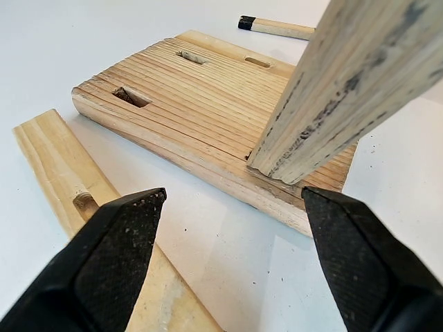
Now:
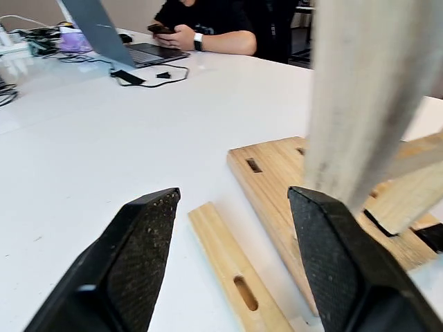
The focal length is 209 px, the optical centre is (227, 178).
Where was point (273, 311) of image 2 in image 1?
hidden
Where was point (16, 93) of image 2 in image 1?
out of view
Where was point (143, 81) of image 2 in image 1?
out of view
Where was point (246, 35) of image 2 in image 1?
out of view
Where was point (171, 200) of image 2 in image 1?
on the gripper
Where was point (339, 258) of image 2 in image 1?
on the gripper
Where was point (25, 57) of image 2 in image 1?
out of view
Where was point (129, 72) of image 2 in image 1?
out of view
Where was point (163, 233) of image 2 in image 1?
on the gripper
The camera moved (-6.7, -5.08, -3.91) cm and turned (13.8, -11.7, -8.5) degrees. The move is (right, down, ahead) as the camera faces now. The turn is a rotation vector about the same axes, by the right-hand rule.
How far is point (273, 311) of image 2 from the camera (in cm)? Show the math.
Match in image 1: hidden, so can't triangulate
Depth by eye ≈ 15.6 cm
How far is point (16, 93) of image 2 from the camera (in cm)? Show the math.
Match in image 1: out of view, so can't triangulate
Depth by eye ≈ 56.8 cm
